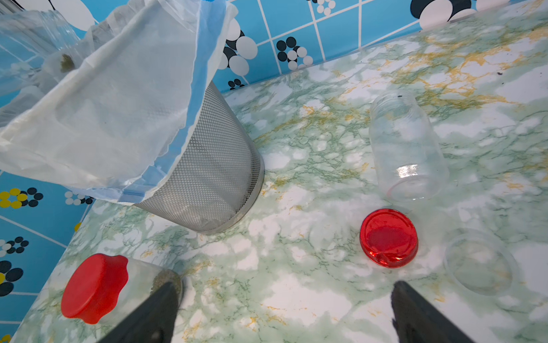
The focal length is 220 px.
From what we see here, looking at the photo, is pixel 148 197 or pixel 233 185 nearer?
pixel 148 197

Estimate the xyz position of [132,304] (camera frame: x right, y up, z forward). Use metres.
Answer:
(-0.178, -0.157, 0.289)

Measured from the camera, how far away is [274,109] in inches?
19.99

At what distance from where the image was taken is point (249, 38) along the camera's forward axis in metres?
0.545

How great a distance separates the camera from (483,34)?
37.6 centimetres

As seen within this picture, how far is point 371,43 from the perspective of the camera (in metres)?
0.500

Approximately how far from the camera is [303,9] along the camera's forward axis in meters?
0.477

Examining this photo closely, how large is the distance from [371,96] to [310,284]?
32.0cm

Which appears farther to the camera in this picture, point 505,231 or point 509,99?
point 509,99

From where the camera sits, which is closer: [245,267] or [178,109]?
[178,109]

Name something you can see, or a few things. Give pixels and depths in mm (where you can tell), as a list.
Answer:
- loose red lid [388,237]: 263 mm
- grey mesh bin [209,179]

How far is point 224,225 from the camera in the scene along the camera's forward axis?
37.9cm

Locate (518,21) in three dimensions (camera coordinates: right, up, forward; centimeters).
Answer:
(41.4, 23.7, 36.0)

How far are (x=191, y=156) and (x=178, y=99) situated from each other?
7.2cm

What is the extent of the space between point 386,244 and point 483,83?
286 mm

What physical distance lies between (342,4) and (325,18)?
40mm

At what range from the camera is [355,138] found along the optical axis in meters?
0.374

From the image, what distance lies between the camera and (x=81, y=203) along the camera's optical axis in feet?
2.177
